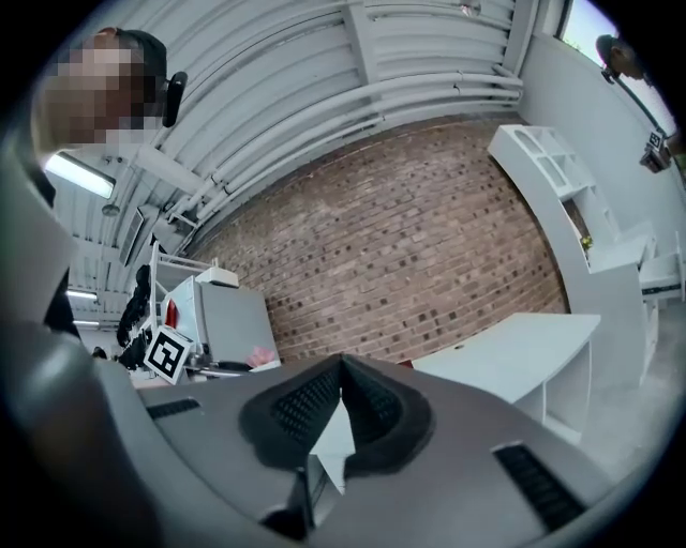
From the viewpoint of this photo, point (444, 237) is 93.4 centimeters away.
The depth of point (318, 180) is 125.3 centimeters.
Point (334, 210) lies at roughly 115.6 centimeters from the camera.
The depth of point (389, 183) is 108.9 centimeters.
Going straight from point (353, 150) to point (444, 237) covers 107.9 centimeters.
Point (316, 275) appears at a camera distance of 110.1 centimeters.
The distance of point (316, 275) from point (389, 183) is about 86.3 centimeters.
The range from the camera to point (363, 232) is 106.9 centimeters.
